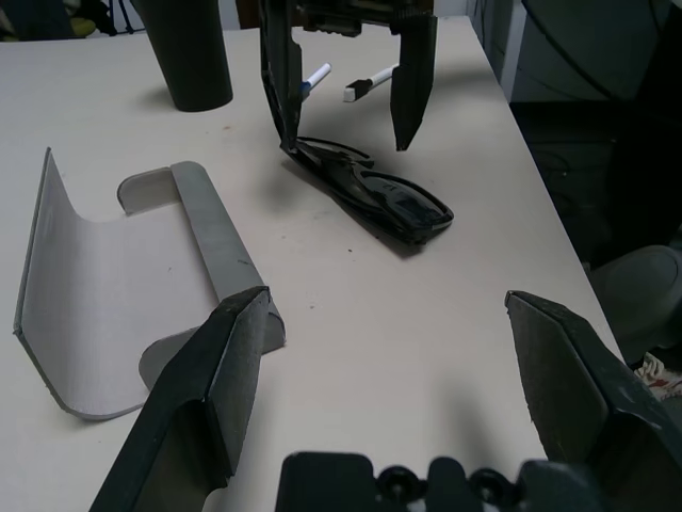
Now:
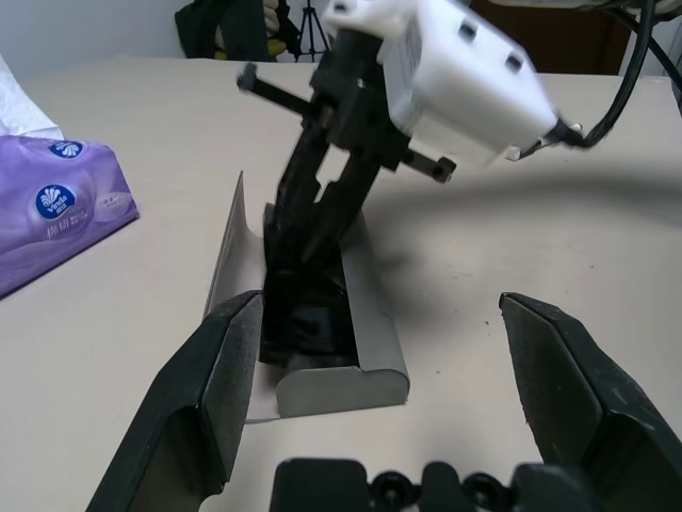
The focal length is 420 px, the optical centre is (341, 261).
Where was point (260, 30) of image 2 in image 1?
[57, 7]
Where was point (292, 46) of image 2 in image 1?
[103, 25]
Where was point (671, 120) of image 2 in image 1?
[476, 49]
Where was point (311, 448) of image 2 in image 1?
hidden
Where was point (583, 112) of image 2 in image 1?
hidden
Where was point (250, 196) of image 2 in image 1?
[77, 183]
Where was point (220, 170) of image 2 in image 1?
[32, 162]
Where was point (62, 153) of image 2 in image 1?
out of view
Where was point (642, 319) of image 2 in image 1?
[479, 215]
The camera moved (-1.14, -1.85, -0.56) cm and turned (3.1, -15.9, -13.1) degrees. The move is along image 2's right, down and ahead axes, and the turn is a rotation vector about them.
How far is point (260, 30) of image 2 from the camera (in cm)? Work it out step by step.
Same point in image 1: (57, 7)
Lens distortion: small
Corrected for the turn = (57, 7) rotated by (-3.1, 15.9, 13.1) degrees = (259, 26)
Shift in y = 26 - 30 = -4 px, too small to triangulate
Depth ≈ 158.9 cm
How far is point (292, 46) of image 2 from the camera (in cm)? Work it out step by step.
Same point in image 1: (103, 25)
Lens distortion: small
Corrected for the turn = (103, 25) rotated by (-3.1, 15.9, 13.1) degrees = (291, 44)
Shift in y = 44 - 46 = -2 px, too small to triangulate
Depth ≈ 188.5 cm
